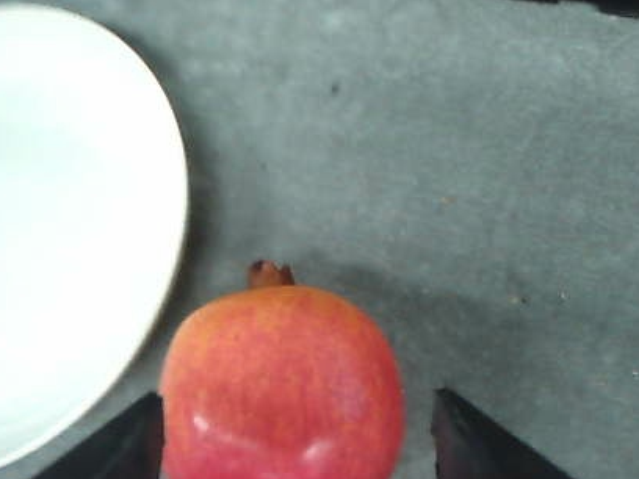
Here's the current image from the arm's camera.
<question>Quick check: how far is the point at (x=94, y=227) from the point at (x=108, y=316)?
A) 0.043 metres B) 0.069 metres</question>
<answer>A</answer>
<question>Camera distance of the point at (x=108, y=316)?
A) 0.166 metres B) 0.278 metres</question>
<answer>B</answer>
<question>Estimate the distance between the camera and the point at (x=575, y=288).
A) 0.251 metres B) 0.133 metres</question>
<answer>A</answer>
<question>From the camera, how far is the point at (x=94, y=227)?
A) 0.129 metres B) 0.298 metres C) 0.196 metres D) 0.085 metres</question>
<answer>B</answer>
<question>Compute the norm of the vector from the point at (x=299, y=426) to the point at (x=306, y=349).</question>
<answer>0.021 metres.</answer>
<question>Estimate how far from the lens the point at (x=403, y=146) is.
A) 0.279 metres B) 0.482 metres</question>
<answer>A</answer>
